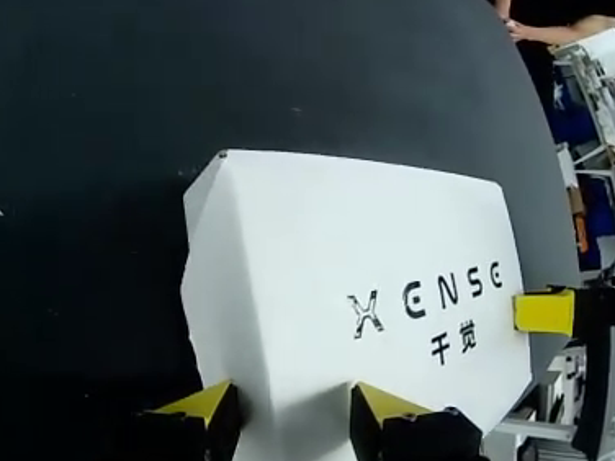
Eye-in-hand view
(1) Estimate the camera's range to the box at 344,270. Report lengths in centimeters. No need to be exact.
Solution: 11 centimeters.
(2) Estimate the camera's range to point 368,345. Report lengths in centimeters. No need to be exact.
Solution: 11 centimeters.
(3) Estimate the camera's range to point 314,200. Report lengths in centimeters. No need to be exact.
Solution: 11 centimeters.
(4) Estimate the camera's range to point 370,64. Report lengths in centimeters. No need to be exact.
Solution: 22 centimeters.
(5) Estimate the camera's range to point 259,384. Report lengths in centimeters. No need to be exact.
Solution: 9 centimeters.
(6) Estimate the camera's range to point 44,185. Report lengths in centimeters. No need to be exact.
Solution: 10 centimeters.
